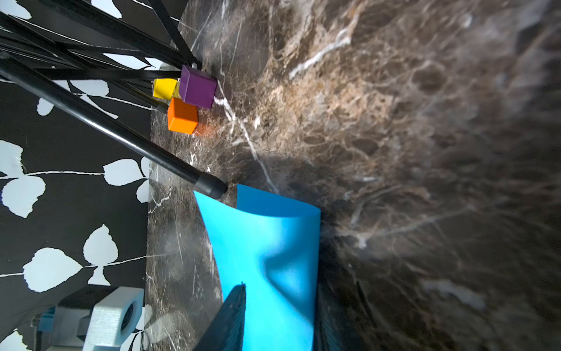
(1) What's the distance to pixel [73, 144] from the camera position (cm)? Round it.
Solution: 50 cm
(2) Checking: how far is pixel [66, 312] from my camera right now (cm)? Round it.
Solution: 13 cm
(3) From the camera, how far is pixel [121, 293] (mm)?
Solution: 161 mm
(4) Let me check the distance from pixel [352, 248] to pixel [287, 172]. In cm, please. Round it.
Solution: 6 cm
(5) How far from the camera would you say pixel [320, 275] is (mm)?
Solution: 104 mm
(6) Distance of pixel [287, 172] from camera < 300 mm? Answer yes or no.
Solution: Yes
